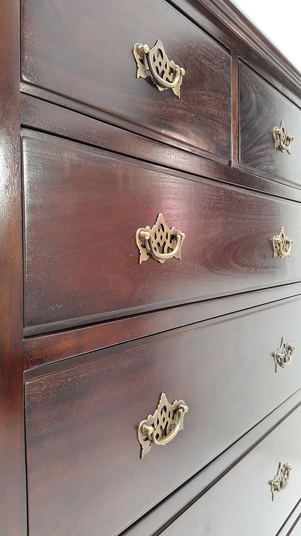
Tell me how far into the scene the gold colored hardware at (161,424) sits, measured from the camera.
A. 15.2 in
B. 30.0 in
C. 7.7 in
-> B.
